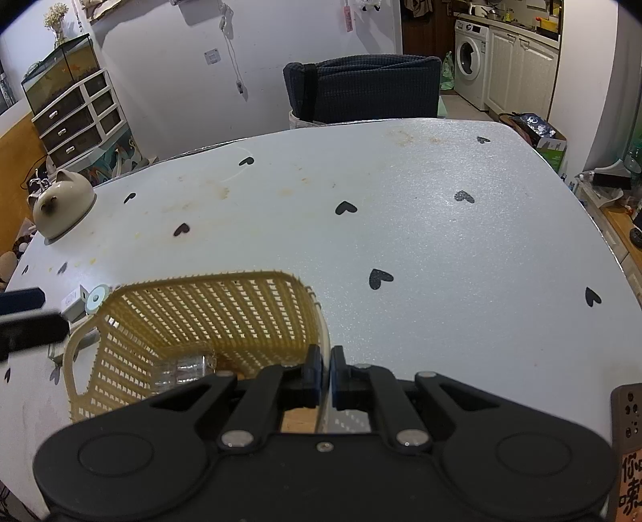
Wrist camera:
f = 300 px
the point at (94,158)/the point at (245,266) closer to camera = the point at (245,266)
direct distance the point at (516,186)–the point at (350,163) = 0.255 meters
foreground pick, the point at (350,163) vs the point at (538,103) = the point at (350,163)
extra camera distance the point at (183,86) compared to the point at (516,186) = 0.534 meters
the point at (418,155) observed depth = 0.425 meters
